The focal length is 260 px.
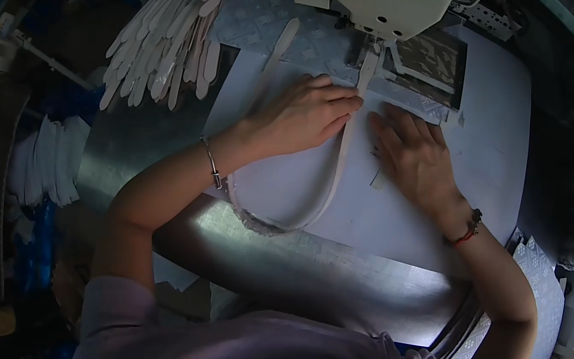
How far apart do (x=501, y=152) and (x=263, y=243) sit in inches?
15.73

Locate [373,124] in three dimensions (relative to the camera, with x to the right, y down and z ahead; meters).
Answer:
(0.117, -0.076, 0.340)

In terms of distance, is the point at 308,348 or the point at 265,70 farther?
the point at 265,70

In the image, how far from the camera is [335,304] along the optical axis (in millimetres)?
339

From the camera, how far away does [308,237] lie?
13.45 inches

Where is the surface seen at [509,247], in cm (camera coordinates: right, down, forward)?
(35.0, 11.1, 29.9)

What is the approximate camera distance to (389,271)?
327 millimetres

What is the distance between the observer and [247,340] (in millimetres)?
213

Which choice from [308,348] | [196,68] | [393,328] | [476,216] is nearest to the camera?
[308,348]

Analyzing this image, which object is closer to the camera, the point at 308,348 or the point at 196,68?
the point at 308,348

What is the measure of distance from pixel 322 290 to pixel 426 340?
193 mm

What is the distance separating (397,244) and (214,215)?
255 millimetres

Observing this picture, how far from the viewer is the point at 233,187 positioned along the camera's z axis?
0.35 meters

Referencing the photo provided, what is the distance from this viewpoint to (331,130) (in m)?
0.32

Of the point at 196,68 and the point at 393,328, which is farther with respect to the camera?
the point at 196,68

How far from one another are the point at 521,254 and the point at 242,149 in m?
0.45

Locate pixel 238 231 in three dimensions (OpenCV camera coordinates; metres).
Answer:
(-0.067, 0.071, 0.352)

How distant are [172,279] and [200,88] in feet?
3.40

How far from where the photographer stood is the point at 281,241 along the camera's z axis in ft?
1.13

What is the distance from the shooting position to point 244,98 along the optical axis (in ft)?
1.19

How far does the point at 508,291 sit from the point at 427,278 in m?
0.13

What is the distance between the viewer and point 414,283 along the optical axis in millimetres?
323

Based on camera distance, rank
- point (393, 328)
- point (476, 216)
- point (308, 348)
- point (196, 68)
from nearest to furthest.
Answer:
1. point (308, 348)
2. point (476, 216)
3. point (393, 328)
4. point (196, 68)
